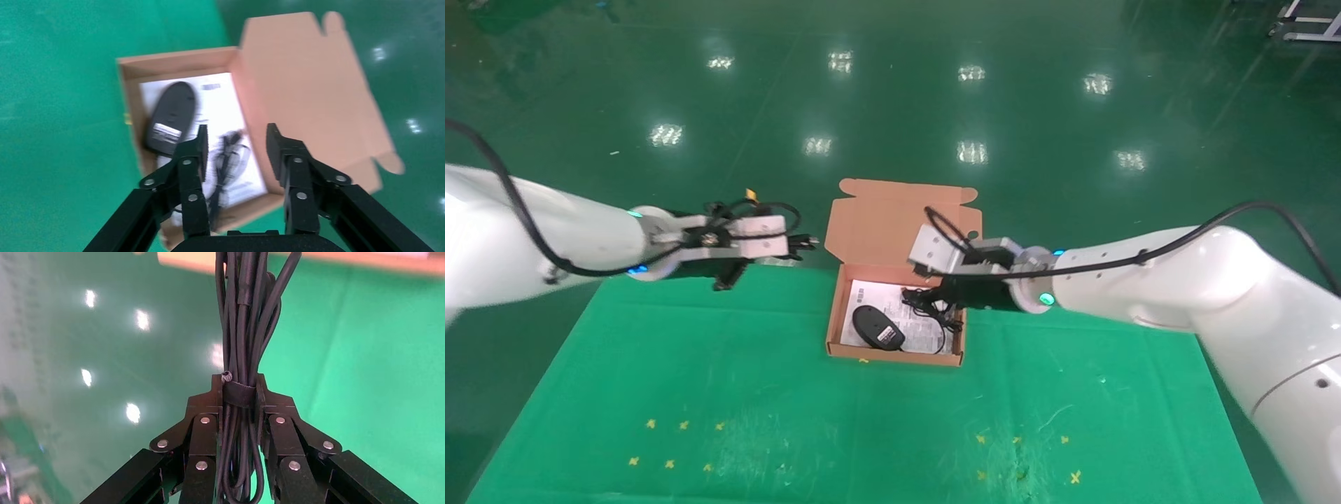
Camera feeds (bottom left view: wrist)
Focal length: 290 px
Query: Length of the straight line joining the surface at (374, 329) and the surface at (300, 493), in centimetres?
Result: 27.8 cm or so.
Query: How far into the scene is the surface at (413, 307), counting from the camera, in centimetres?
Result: Estimated at 28.2 cm.
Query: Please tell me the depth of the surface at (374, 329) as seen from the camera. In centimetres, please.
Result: The depth is 30.6 cm.
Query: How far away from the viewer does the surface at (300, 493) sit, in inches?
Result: 3.3 in.
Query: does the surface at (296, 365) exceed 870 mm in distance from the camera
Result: No
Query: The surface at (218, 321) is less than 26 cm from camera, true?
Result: No
